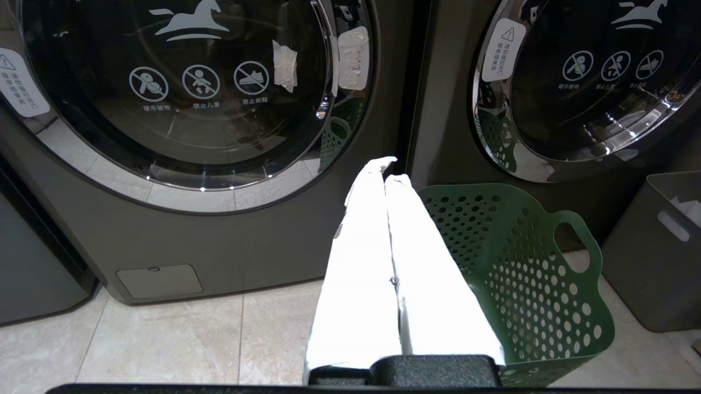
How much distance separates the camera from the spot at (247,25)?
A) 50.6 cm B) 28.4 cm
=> A)
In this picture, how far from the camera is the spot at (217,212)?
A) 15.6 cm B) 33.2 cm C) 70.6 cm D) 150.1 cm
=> C)
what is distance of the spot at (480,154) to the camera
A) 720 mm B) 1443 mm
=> A)
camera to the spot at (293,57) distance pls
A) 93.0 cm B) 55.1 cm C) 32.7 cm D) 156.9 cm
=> B)
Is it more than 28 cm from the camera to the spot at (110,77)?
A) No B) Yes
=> B)
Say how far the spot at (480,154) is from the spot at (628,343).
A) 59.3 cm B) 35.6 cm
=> A)
